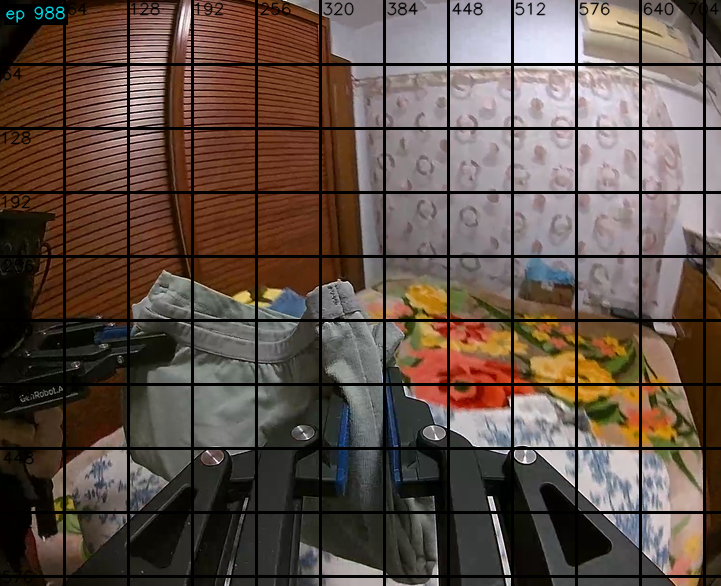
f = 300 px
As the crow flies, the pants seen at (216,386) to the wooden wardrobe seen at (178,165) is eight hundred six millimetres.
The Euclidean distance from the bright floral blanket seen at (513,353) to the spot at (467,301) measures three hundred ninety-seven millimetres.
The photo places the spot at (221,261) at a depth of eight hundred ninety millimetres.
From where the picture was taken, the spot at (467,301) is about one thousand two hundred fifty-five millimetres away.
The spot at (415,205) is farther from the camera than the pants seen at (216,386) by one thousand nine hundred fourteen millimetres.
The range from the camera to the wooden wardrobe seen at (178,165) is six hundred ninety-four millimetres.
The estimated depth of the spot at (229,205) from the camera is eight hundred eighty-three millimetres.
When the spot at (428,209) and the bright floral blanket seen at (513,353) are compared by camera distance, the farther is the spot at (428,209).
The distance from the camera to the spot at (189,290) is one hundred eighty-two millimetres.
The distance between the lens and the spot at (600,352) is eight hundred twenty millimetres.
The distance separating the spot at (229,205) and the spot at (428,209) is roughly one thousand four hundred seventy-six millimetres.
